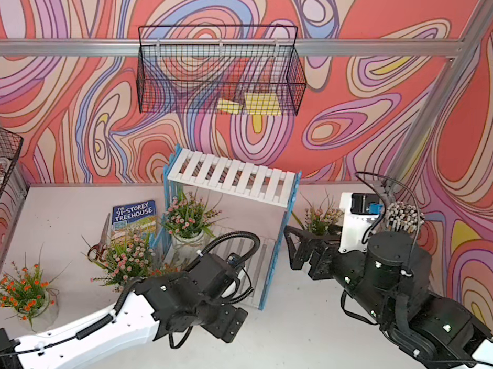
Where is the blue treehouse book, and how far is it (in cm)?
(128, 221), 111.0 cm
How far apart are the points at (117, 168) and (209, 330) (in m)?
0.689
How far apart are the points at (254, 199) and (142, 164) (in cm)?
50.0
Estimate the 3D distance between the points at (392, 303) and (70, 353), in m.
0.407
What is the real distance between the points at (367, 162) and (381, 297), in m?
0.836
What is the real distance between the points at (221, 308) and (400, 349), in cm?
29.9
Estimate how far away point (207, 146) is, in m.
1.165
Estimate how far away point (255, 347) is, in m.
0.899
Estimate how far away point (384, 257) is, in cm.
46.2
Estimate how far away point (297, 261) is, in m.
0.588
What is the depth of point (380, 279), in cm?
47.6
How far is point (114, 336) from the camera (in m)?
0.488
